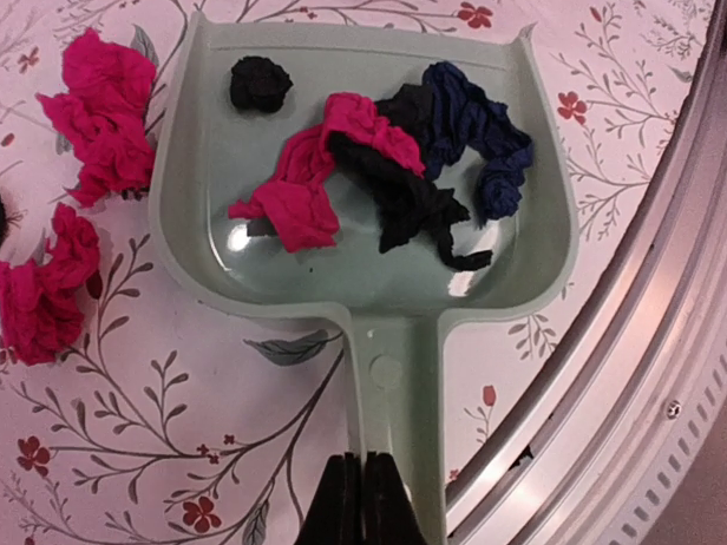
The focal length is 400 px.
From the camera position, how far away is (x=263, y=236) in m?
0.136

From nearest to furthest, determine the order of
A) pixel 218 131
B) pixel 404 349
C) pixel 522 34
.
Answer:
pixel 404 349, pixel 218 131, pixel 522 34

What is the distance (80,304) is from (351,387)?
106 mm

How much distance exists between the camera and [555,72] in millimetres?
163

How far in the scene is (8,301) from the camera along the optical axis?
0.095 metres

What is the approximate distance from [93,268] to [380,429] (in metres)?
0.107

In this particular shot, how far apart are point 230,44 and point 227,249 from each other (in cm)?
8.4

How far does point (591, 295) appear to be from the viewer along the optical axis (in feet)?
0.512

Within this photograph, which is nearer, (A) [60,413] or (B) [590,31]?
(A) [60,413]

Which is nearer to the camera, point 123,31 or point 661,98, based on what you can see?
point 123,31

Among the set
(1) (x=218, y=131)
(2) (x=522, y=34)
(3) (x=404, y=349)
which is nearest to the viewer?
(3) (x=404, y=349)

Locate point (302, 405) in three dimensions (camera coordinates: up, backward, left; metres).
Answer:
(-0.047, -0.135, 0.021)

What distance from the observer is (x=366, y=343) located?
0.115m

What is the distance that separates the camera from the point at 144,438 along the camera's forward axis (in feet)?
0.411

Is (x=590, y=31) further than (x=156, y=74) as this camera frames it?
Yes

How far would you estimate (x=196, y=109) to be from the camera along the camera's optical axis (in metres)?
0.134

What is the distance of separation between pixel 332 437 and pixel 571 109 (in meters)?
0.176

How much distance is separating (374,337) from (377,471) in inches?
1.64

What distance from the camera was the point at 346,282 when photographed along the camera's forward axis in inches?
5.41

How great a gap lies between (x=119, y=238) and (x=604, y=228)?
20.1 centimetres

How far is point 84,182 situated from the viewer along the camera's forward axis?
0.376 feet

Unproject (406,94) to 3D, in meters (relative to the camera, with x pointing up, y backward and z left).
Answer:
(0.064, -0.135, -0.016)

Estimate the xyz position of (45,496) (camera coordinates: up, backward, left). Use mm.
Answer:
(-95, -115, 134)
